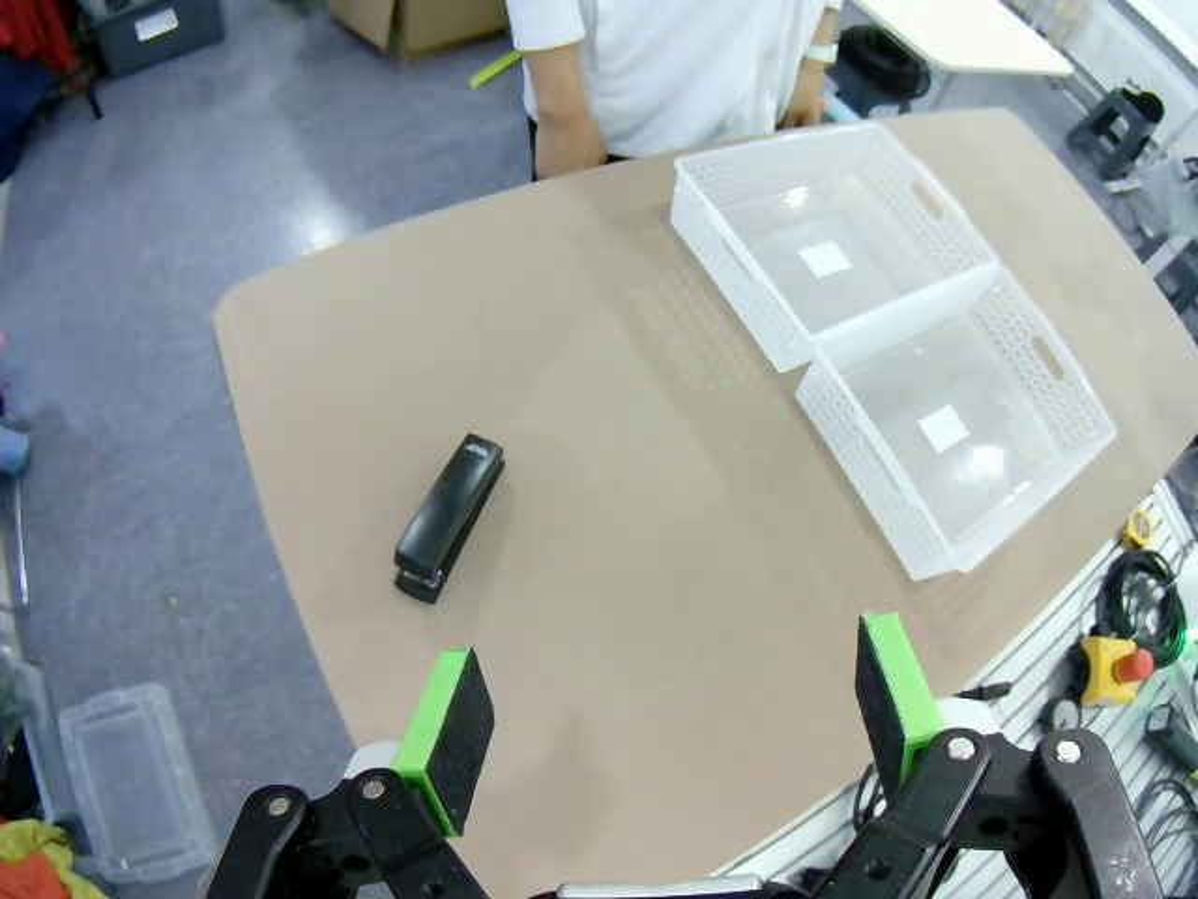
### If a tool must reach the black stapler at pixel (431,544) from the side facing the cut-out handle at pixel (1041,347), is that left or right, from the camera's view?
Right.

### Which word wrongly describes where the small white label at pixel (152,32) is relative to the black stapler at pixel (431,544), left or right?
Right.

### A mislabeled point sits on the small white label at pixel (152,32) although it was supposed to mark the cut-out handle at pixel (1041,347). Is the mistake an offset to the left or right?
Left.

### Which would a tape measure from the camera show a smaller reading for, the small white label at pixel (152,32) or the cut-out handle at pixel (1041,347)?
The cut-out handle.

